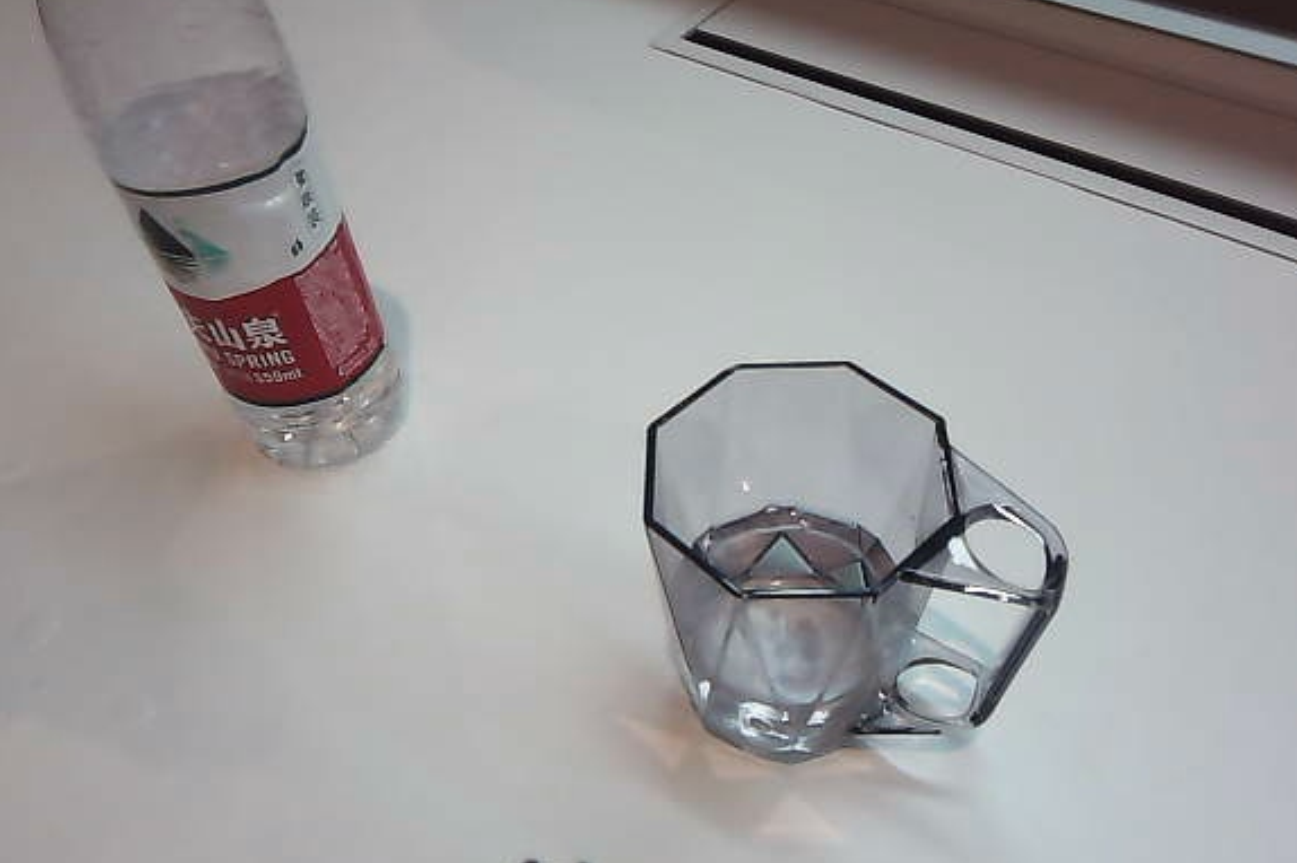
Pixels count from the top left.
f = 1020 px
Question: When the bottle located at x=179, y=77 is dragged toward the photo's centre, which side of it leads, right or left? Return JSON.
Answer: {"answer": "right"}

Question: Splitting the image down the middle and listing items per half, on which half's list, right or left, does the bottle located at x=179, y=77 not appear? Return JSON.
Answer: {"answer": "right"}

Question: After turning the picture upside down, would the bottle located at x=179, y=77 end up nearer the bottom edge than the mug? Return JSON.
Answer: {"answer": "yes"}

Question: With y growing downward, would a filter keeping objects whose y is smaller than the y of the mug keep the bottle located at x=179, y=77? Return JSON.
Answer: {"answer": "yes"}

